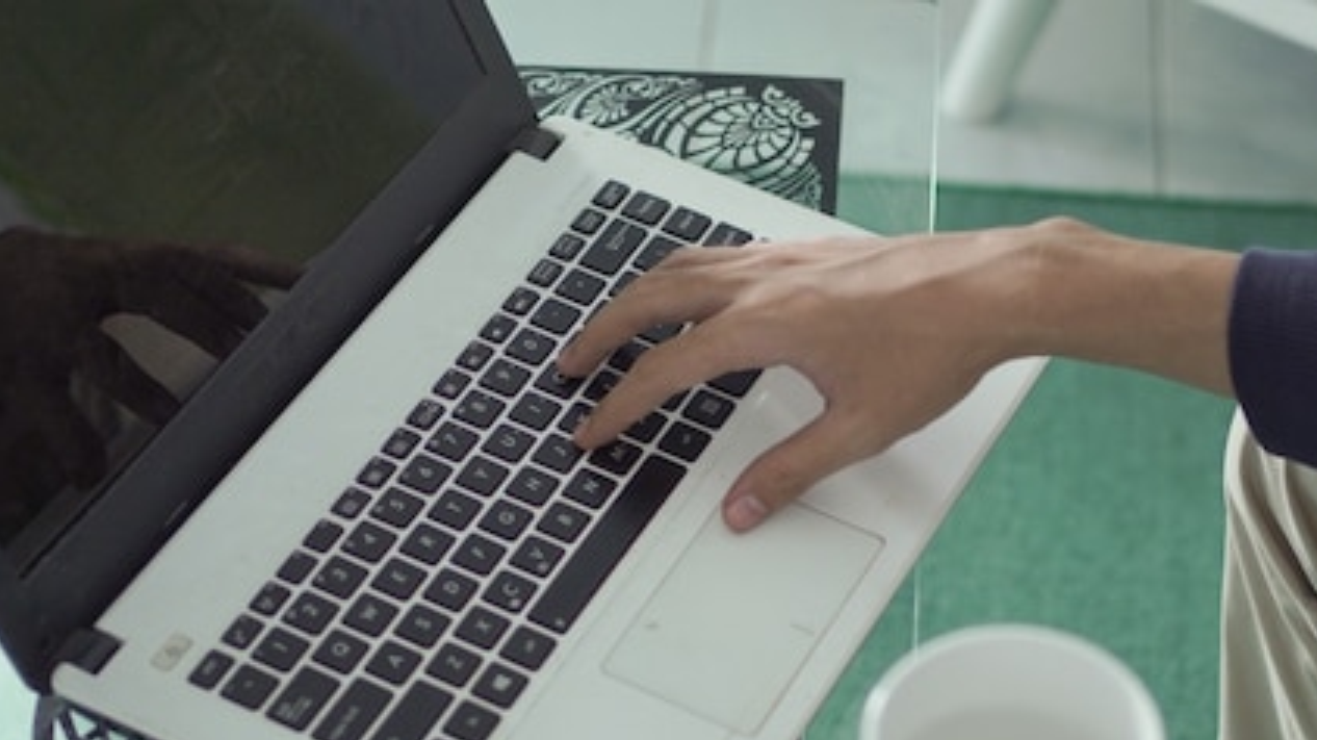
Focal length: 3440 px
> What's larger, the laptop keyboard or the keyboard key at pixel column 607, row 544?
laptop keyboard
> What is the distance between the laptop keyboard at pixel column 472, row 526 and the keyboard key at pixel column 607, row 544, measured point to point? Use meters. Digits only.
0.05
